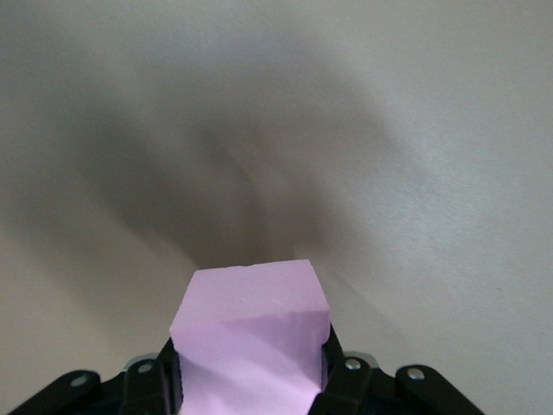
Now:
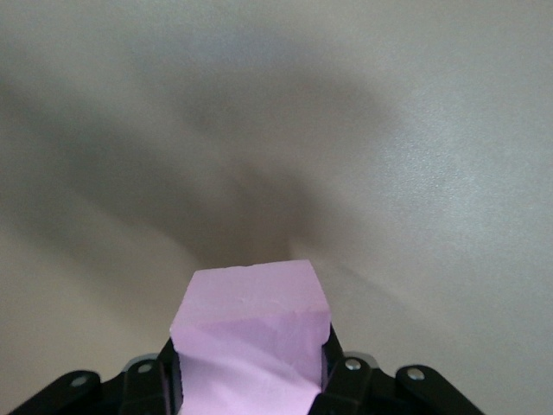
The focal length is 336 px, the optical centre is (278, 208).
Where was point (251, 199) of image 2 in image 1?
[142, 119]
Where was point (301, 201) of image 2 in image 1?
[190, 128]
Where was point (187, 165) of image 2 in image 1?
[84, 76]
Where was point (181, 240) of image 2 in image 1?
[69, 155]
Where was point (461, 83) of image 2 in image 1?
[349, 28]
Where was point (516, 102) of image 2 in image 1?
[396, 54]
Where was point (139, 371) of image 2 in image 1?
on the gripper
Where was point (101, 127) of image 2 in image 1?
[0, 22]
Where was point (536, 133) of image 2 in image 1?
[411, 87]
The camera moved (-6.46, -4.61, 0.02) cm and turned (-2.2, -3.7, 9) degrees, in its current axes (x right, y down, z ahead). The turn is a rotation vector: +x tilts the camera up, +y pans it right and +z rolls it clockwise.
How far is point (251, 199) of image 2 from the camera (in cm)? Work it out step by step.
In image 1: (142, 119)
Lens distortion: small
Corrected for the turn = (142, 119) rotated by (2.2, 3.7, -9) degrees = (152, 128)
Disparity in x = 152 - 251 = -99 px
Pixels from centre = 152 - 278 = -126 px
Depth = (focal length × move right - pixels from centre × move ahead) / disparity = (336 × (-6.46) - (-126) × 0.02) / (-99) = (-2170.56 - (-2.52)) / (-99) = -2168.04 / (-99) = 21.9 cm
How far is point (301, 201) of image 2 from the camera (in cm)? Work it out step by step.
In image 1: (190, 128)
Lens distortion: small
Corrected for the turn = (190, 128) rotated by (2.2, 3.7, -9) degrees = (200, 129)
Disparity in x = 200 - 301 = -101 px
Pixels from centre = 200 - 278 = -78 px
Depth = (focal length × move right - pixels from centre × move ahead) / disparity = (336 × (-6.46) - (-78) × 0.02) / (-101) = (-2170.56 - (-1.56)) / (-101) = -2169 / (-101) = 21.5 cm
